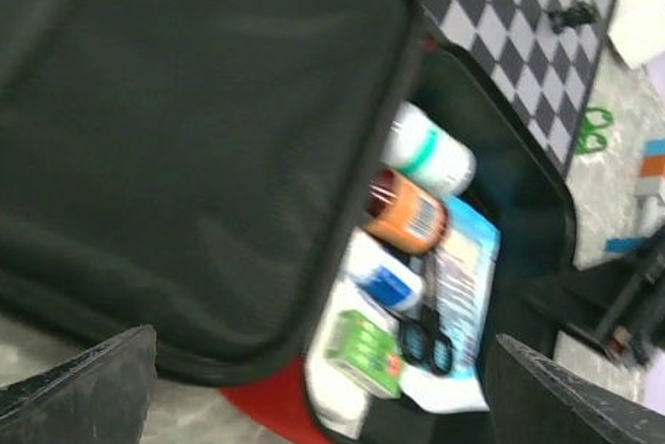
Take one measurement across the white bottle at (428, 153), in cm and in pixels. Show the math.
Physical size ≈ 4.1 cm
Opposite edges: (411, 180), (444, 131)
Apparent size = √((444 - 411)² + (180 - 131)²) = 59 px
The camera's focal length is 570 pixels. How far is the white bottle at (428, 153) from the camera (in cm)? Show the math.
Depth = focal length · physical size / apparent size = 570 · 4.1 / 59 = 39.6 cm
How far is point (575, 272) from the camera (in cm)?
41.7
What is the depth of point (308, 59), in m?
0.285
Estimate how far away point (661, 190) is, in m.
0.762
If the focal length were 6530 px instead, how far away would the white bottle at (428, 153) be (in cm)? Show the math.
Depth = focal length · physical size / apparent size = 6530 · 4.1 / 59 = 453.8 cm
